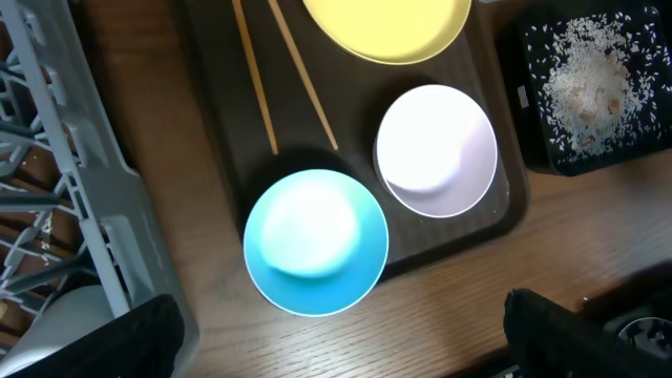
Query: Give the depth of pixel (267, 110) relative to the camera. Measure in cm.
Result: 31.8 centimetres
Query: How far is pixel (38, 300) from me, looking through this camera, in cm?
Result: 26.3 centimetres
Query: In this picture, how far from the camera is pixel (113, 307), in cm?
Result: 19.8 centimetres
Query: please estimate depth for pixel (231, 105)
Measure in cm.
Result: 31.2 centimetres
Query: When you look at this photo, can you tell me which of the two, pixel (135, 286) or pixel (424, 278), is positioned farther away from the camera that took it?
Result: Pixel (424, 278)
